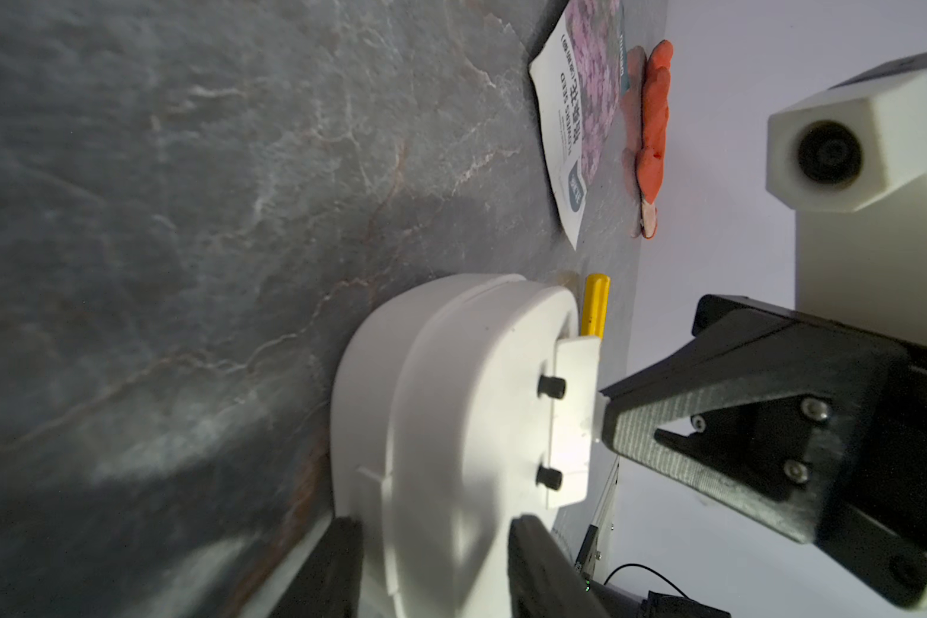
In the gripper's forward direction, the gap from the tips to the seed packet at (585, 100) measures 18.6 cm.
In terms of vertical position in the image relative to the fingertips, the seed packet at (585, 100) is further up.
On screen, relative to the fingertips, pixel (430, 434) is higher.
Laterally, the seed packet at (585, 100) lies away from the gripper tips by 8.7 cm to the right.
